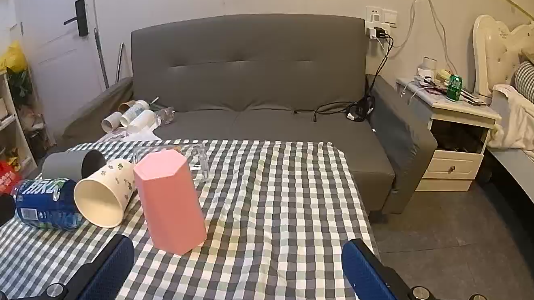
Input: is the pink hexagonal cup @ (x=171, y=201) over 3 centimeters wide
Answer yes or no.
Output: Yes.
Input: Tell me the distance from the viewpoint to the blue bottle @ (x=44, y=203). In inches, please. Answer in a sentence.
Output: The blue bottle @ (x=44, y=203) is at a depth of 9.7 inches.
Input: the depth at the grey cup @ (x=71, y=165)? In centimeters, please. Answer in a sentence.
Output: In this image, the depth of the grey cup @ (x=71, y=165) is roughly 30.3 centimeters.
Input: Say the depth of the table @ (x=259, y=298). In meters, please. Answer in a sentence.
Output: Along the camera's viewing axis, the table @ (x=259, y=298) is 0.201 meters out.
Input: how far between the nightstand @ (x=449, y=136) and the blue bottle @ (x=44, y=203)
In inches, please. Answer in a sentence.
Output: Taking depth into account, the nightstand @ (x=449, y=136) and the blue bottle @ (x=44, y=203) are 59.1 inches apart.
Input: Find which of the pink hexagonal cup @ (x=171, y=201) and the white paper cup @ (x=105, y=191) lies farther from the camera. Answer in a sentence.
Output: Of the two, the pink hexagonal cup @ (x=171, y=201) and the white paper cup @ (x=105, y=191), the farther is the white paper cup.
